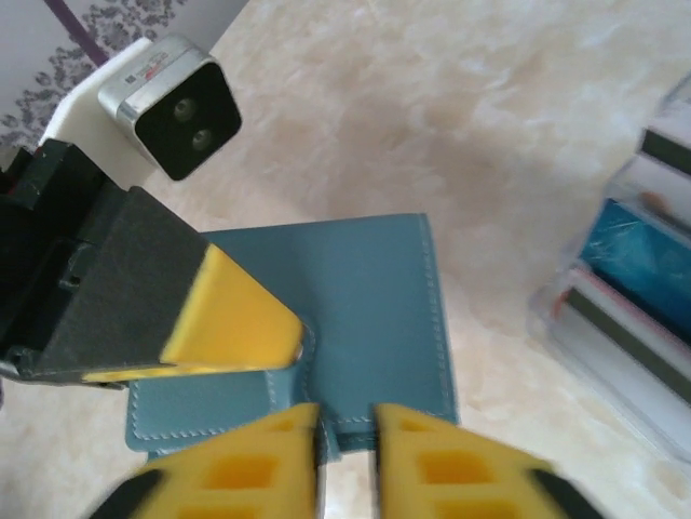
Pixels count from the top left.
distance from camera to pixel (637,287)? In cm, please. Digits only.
16.8
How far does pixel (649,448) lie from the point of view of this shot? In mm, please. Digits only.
185
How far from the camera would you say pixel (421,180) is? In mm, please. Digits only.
297
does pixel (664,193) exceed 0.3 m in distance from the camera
No.
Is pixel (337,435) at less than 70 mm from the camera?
No.
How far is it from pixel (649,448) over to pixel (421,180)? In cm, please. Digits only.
19.6
